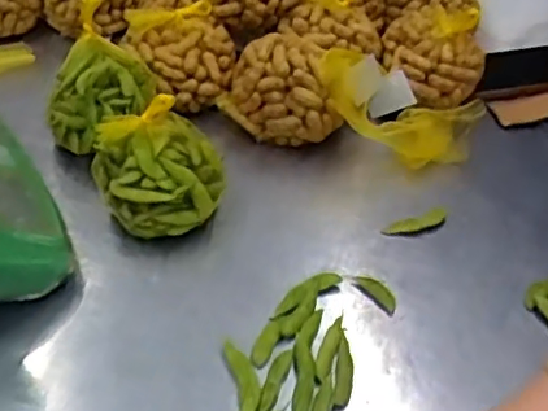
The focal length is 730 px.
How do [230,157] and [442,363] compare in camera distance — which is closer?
[442,363]

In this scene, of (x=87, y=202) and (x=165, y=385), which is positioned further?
(x=87, y=202)

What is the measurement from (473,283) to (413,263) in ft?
0.179

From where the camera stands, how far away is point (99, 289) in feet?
1.973

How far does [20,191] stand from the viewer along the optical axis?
0.629m

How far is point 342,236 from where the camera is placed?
2.225 ft

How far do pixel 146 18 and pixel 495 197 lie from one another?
39.6 centimetres

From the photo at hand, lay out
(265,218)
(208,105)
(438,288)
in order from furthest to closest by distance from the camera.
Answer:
(208,105) → (265,218) → (438,288)

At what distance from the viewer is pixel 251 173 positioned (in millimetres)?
717

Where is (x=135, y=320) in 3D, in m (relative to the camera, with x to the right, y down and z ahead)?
(-0.110, 0.092, 0.591)

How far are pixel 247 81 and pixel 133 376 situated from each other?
0.297 meters

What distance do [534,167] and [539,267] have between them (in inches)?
5.14

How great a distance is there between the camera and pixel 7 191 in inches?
24.49

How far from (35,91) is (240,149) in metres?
0.233

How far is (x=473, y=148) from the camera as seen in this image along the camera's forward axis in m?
0.746

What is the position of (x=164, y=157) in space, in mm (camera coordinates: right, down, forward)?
(-92, -41, 614)

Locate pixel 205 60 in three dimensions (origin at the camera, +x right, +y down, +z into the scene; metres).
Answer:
(-0.071, -0.151, 0.749)

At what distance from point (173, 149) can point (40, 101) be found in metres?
0.216

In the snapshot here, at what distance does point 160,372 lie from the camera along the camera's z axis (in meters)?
0.565

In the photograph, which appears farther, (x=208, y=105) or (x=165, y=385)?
(x=208, y=105)

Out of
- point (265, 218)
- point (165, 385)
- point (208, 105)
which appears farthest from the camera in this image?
point (208, 105)

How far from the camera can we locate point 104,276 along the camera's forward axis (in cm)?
61.2

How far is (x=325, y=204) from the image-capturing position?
0.702 m
